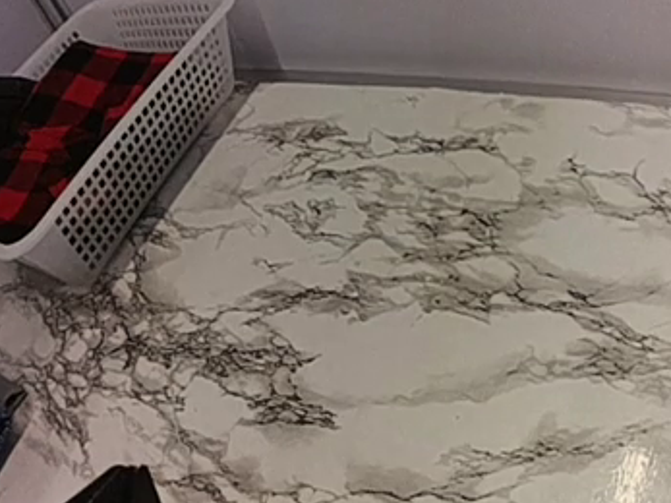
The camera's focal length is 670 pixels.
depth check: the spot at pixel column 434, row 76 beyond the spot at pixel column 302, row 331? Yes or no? yes
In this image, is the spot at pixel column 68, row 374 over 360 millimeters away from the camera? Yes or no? yes
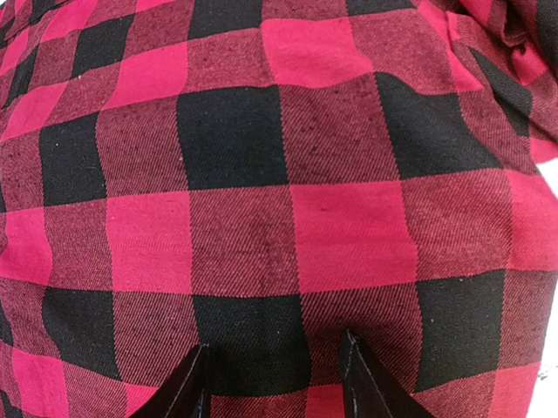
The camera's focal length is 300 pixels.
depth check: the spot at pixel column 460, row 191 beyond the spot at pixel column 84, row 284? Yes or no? no
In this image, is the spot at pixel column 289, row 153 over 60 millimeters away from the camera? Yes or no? yes
